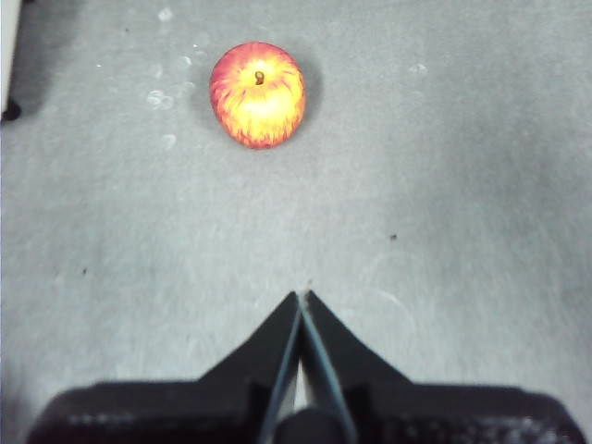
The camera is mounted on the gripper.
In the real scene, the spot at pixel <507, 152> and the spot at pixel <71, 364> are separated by 15 inches, point to point.
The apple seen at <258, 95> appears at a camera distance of 12 inches.
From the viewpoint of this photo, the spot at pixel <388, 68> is 14 inches away.
